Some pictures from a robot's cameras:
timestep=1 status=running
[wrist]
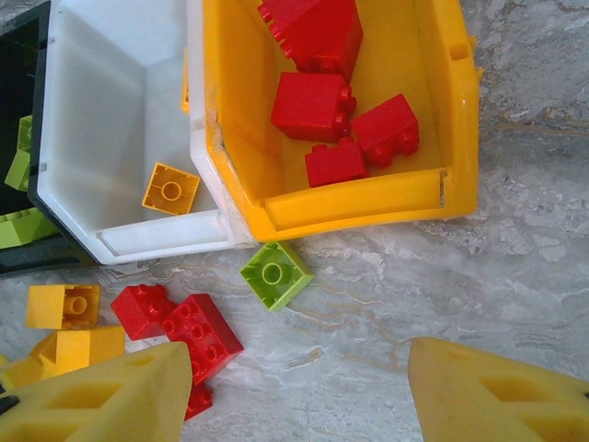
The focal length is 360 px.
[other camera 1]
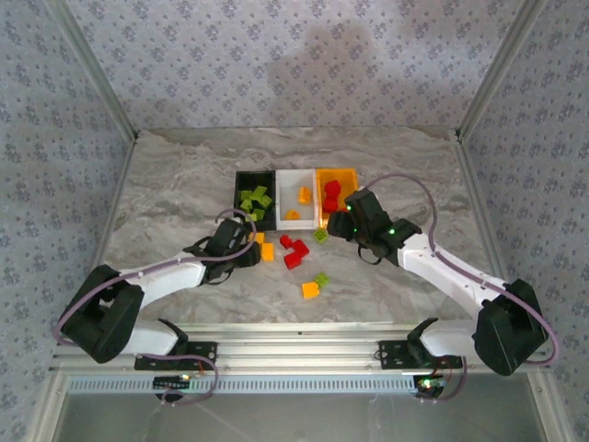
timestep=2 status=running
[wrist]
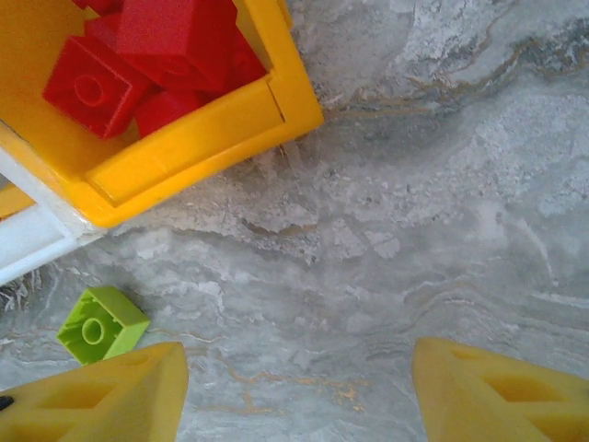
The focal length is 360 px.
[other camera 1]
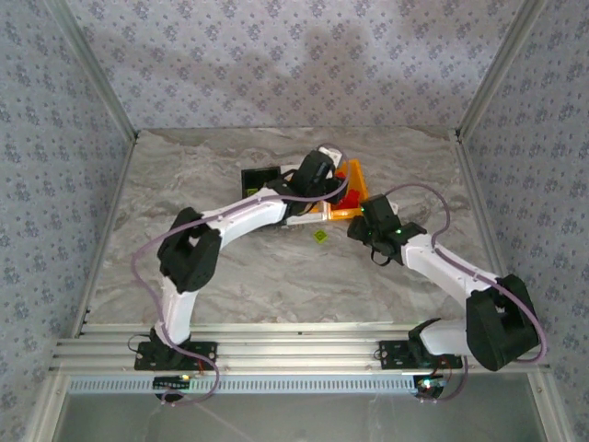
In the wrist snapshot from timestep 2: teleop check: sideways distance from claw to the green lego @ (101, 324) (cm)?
Left: 9.8 cm
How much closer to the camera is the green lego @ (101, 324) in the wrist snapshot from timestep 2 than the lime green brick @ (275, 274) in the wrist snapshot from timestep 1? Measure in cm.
4.5 cm
